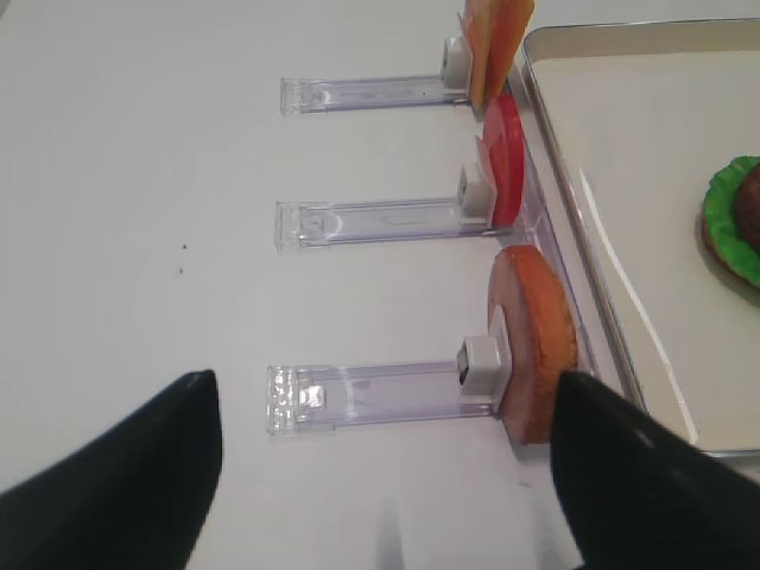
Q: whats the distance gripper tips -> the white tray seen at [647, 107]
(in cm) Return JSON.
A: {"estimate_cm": 43.4}
